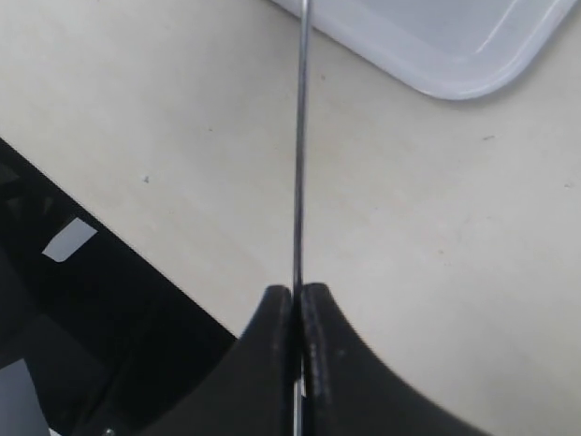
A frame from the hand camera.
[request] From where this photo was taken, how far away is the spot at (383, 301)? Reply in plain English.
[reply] The spot at (383, 301) lies at roughly 22.8 centimetres from the camera.
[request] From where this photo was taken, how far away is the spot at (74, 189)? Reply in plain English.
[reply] The spot at (74, 189) lies at roughly 25.0 centimetres from the camera.
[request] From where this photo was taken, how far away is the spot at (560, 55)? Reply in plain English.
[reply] The spot at (560, 55) lies at roughly 18.4 centimetres from the camera.
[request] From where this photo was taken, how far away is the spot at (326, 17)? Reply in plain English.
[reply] The spot at (326, 17) lies at roughly 19.4 centimetres from the camera.
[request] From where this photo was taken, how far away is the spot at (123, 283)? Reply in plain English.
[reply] The spot at (123, 283) lies at roughly 40.1 centimetres from the camera.
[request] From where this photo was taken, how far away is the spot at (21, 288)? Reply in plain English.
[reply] The spot at (21, 288) lies at roughly 36.1 centimetres from the camera.
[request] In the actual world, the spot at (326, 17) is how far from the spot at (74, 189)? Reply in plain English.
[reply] Measured in 3D, the distance from the spot at (326, 17) to the spot at (74, 189) is 16.0 centimetres.
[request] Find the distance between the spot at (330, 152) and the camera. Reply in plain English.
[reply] The distance from the camera to the spot at (330, 152) is 21.5 centimetres.
